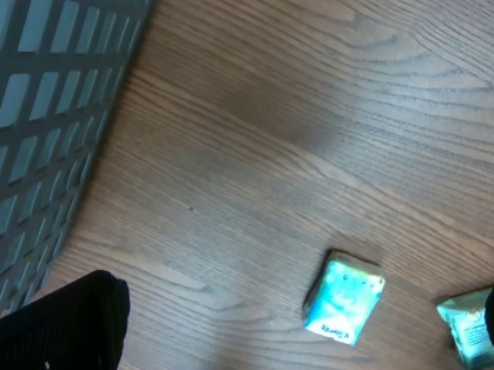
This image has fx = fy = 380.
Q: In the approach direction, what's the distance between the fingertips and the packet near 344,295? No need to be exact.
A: 18 cm
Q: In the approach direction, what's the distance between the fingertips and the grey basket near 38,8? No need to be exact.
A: 10 cm
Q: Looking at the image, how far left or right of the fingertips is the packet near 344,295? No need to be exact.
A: right: 4 cm
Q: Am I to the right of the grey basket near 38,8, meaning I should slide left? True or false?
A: true
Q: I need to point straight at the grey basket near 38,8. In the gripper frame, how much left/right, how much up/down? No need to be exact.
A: left: 11 cm / up: 6 cm
